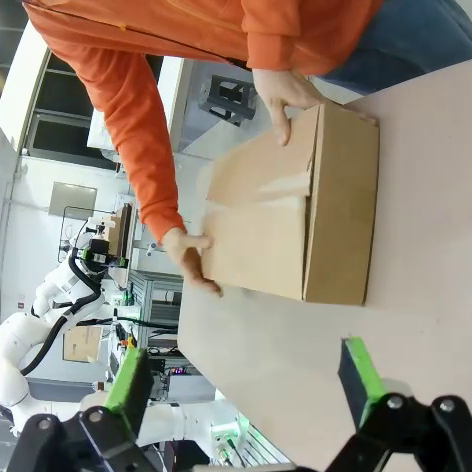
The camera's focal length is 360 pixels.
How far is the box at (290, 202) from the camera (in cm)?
45.9
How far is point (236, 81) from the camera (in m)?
2.731
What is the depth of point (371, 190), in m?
0.447
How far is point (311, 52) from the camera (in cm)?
55.3
